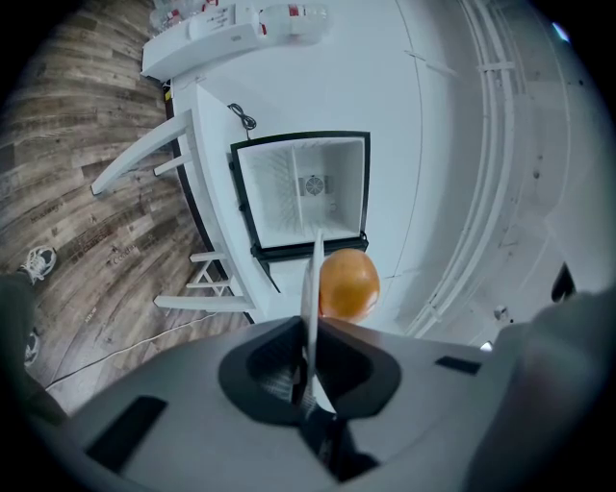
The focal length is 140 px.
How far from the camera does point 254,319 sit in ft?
6.235

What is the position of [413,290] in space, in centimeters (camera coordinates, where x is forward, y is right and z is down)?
(206.1, 175.6, 74.7)

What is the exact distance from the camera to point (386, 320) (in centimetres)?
251.0

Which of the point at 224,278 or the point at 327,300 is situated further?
the point at 224,278

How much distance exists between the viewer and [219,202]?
0.359m

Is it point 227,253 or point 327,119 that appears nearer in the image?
point 227,253

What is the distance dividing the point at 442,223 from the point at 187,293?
8.916 feet

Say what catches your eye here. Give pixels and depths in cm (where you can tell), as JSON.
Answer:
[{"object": "plate", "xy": [311, 287]}, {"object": "small fridge", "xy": [306, 191], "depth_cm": 67.6}, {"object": "orange food", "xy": [347, 283], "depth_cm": 14.6}]

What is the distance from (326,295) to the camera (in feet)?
0.487

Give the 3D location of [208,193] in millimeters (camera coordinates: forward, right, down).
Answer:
(337, -272, -144)

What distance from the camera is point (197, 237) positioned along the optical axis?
111.2 centimetres

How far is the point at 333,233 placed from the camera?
61.5 centimetres

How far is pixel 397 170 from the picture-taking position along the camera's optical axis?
1087mm

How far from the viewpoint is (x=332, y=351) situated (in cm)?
7.6

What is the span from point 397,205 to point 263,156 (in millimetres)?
1284

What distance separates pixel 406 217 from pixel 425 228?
14.97 inches

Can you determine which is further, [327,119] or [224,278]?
[224,278]

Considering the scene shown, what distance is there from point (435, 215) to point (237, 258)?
78.24 inches
